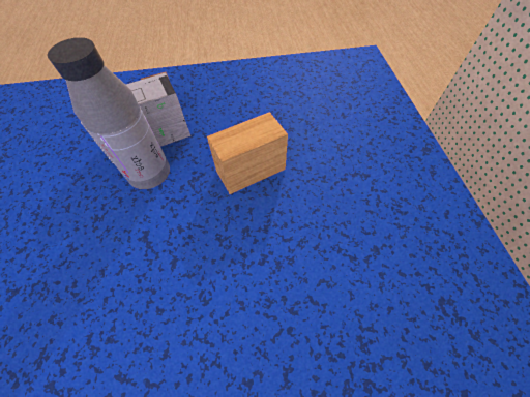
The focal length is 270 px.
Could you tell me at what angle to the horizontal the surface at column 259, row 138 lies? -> 1 deg
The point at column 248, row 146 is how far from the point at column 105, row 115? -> 11.4 cm
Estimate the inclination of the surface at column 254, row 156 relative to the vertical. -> 0 deg
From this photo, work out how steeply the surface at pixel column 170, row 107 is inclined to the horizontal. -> 90 deg
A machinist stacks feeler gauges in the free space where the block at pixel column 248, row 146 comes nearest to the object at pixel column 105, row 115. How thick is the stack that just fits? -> 5.2 cm
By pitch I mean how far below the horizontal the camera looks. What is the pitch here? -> 59 deg
